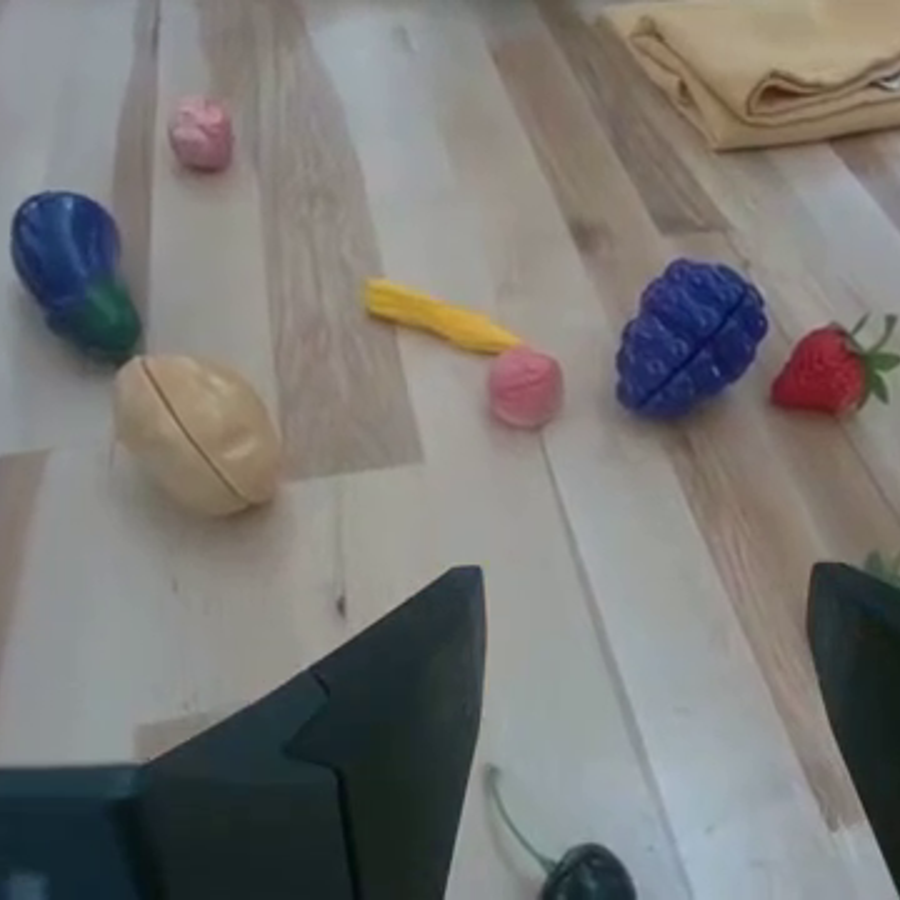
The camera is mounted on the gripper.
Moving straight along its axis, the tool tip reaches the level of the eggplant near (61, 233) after 19.9 cm.
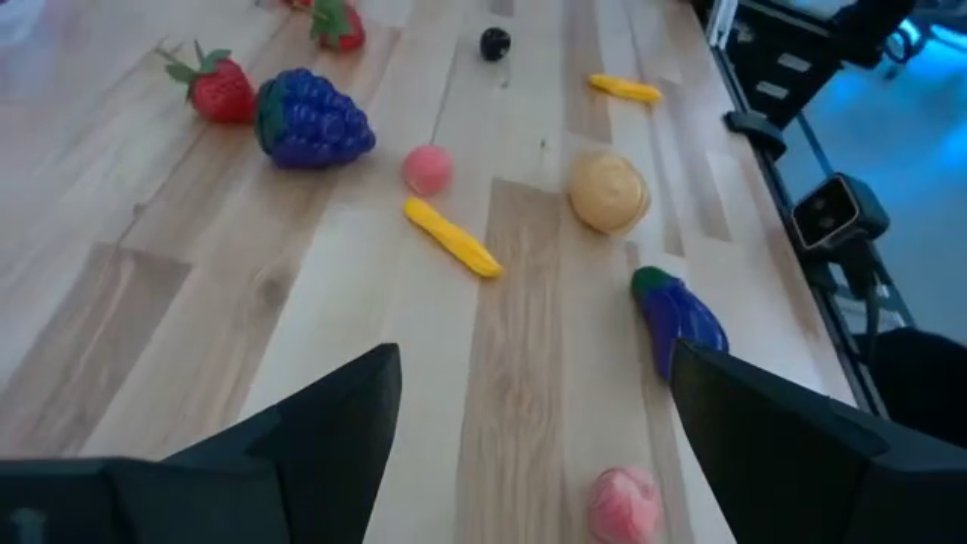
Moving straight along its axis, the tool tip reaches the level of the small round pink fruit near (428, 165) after 18.4 cm.
